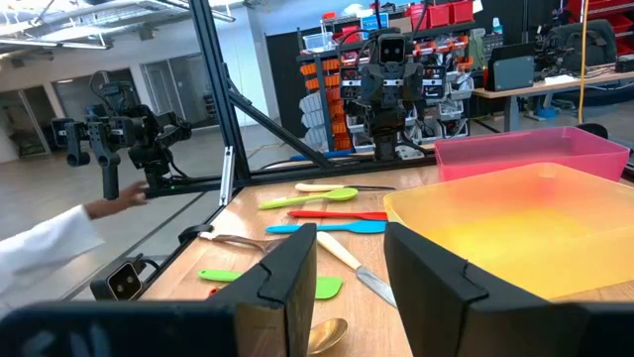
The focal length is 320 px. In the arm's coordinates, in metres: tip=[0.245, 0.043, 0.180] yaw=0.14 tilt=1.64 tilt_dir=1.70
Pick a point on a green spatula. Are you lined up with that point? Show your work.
Green spatula: at (329, 284)
Where the gripper would land if it went straight down: below the picture
Gap right in the picture ~ -0.031 m
Gap up in the picture ~ 0.238 m
Picture right, in the arm's axes = (cos(yaw), sin(yaw)) = (cos(0.14), sin(0.14)) = (0.990, 0.140)
Picture up, in the arm's axes = (-sin(yaw), cos(yaw)) = (-0.140, 0.990)
Move = gap right * picture right + gap up * picture up = -0.031 * (0.990, 0.140) + 0.238 * (-0.140, 0.990) = (-0.064, 0.231) m
Goal = tip + move = (0.245, 0.043) + (-0.064, 0.231) = (0.181, 0.274) m
Length of the move = sqrt((-0.064)**2 + 0.231**2) = 0.240 m
Lined up (within 0.02 m)? 0.240 >= 0.02, so no
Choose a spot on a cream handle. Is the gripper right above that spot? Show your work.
Cream handle: at (327, 239)
Where the gripper would land if it went straight down: below the picture
Gap right in the picture ~ -0.029 m
Gap up in the picture ~ 0.325 m
Picture right, in the arm's axes = (cos(yaw), sin(yaw)) = (cos(0.14), sin(0.14)) = (0.990, 0.140)
Picture up, in the arm's axes = (-sin(yaw), cos(yaw)) = (-0.140, 0.990)
Move = gap right * picture right + gap up * picture up = -0.029 * (0.990, 0.140) + 0.325 * (-0.140, 0.990) = (-0.074, 0.318) m
Goal = tip + move = (0.245, 0.043) + (-0.074, 0.318) = (0.171, 0.361) m
Length of the move = sqrt((-0.074)**2 + 0.318**2) = 0.326 m
Lined up (within 0.02 m)? 0.326 >= 0.02, so no
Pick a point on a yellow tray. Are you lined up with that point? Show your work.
Yellow tray: at (533, 219)
Where the gripper would land if it went straight down: below the picture
Gap right in the picture ~ 0.260 m
Gap up in the picture ~ 0.315 m
Picture right, in the arm's axes = (cos(yaw), sin(yaw)) = (cos(0.14), sin(0.14)) = (0.990, 0.140)
Picture up, in the arm's axes = (-sin(yaw), cos(yaw)) = (-0.140, 0.990)
Move = gap right * picture right + gap up * picture up = 0.260 * (0.990, 0.140) + 0.315 * (-0.140, 0.990) = (0.213, 0.348) m
Goal = tip + move = (0.245, 0.043) + (0.213, 0.348) = (0.458, 0.391) m
Length of the move = sqrt(0.213**2 + 0.348**2) = 0.408 m
Lined up (within 0.02 m)? 0.408 >= 0.02, so no
